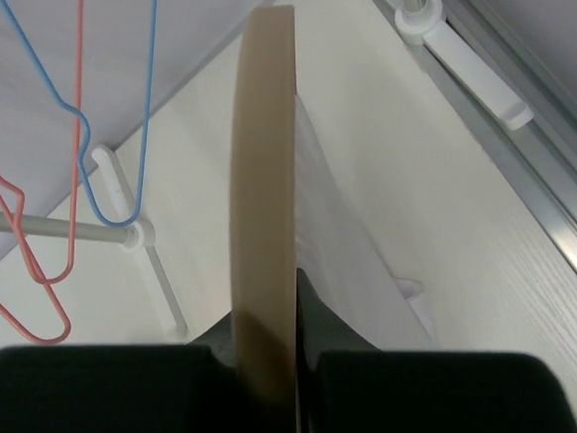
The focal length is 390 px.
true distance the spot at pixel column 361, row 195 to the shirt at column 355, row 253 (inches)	2.9
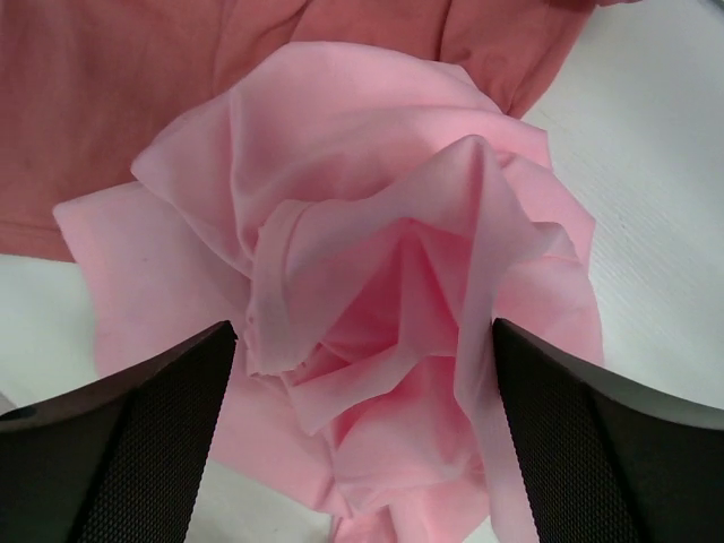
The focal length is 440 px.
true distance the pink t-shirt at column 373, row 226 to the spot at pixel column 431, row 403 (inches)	3.0
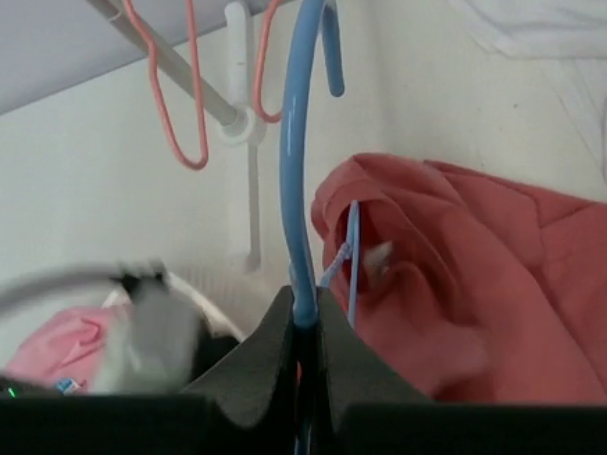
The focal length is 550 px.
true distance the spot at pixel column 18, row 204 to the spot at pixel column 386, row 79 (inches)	24.1
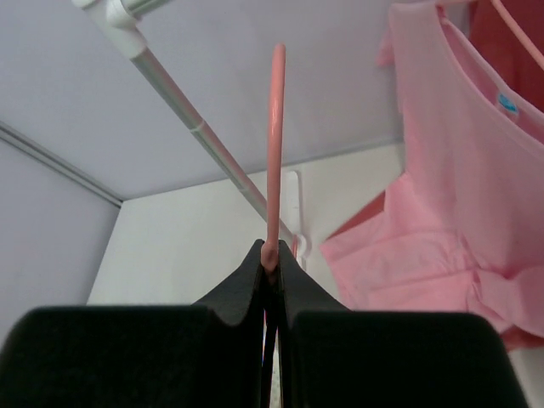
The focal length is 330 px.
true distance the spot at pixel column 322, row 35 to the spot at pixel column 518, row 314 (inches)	18.8
